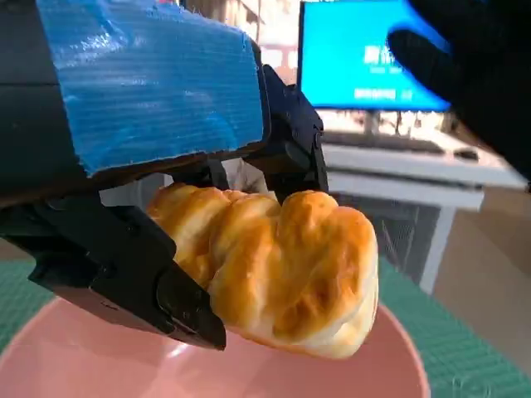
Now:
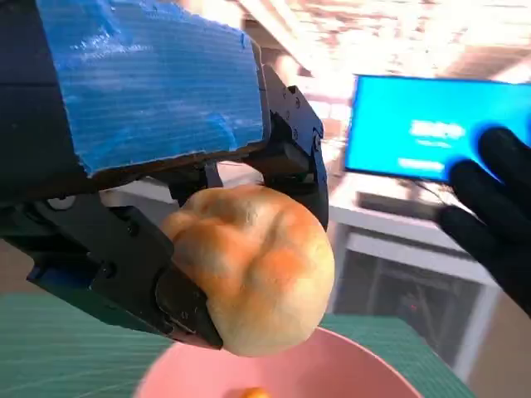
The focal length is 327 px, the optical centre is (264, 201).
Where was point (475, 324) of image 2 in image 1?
[437, 246]
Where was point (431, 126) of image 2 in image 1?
[383, 51]
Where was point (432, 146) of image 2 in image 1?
[385, 73]
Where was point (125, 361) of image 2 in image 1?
hidden
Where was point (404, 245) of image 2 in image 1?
[365, 177]
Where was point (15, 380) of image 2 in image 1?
out of view
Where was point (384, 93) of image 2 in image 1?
[333, 19]
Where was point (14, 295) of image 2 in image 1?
out of view
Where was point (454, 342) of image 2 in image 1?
[418, 266]
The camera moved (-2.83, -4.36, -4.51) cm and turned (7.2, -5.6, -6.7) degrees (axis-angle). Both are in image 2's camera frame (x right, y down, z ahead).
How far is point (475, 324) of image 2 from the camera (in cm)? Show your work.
Same point in image 1: (437, 246)
Lens distortion: small
Without the rotation = (437, 246) rotated by (-7.2, 5.6, 6.7) degrees = (477, 317)
Shift in y = 317 - 324 = -7 px, too small to triangulate
Depth by eye: about 114.8 cm
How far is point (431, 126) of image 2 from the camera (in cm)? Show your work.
Same point in image 1: (383, 51)
Lens distortion: small
Without the rotation = (383, 51) rotated by (-7.2, 5.6, 6.7) degrees = (429, 109)
Shift in y = 109 - 126 = -17 px
Pixels from centre = 109 - 201 = -92 px
Depth = (focal length * move down - pixels from centre * move ahead) / shift = (327 * (-4.36) - (-92) * (-4.51)) / (-17) = (-1425.72 - 414.92) / (-17) = -1840.64 / (-17) = 108.3 cm
